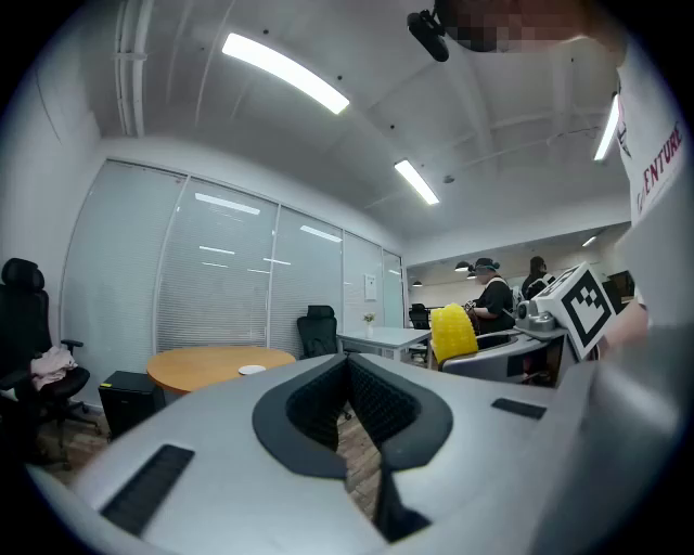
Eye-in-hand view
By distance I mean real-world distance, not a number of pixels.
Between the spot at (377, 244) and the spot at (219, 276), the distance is two hundred sixty-nine centimetres.
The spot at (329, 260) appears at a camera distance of two hundred twenty-six centimetres.
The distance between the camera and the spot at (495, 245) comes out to two hundred fifty-two centimetres.
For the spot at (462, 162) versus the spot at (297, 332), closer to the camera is the spot at (297, 332).
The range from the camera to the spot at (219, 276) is one hundred thirty-one centimetres.
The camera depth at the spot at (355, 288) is two hundred fifty-five centimetres.
